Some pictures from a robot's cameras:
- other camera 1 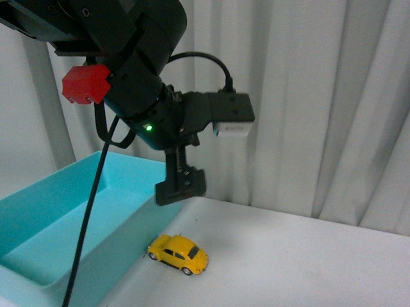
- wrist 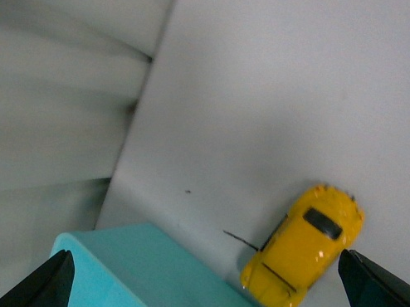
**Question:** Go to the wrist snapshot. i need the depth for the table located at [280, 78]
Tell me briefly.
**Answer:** Roughly 25.9 cm from the viewpoint.

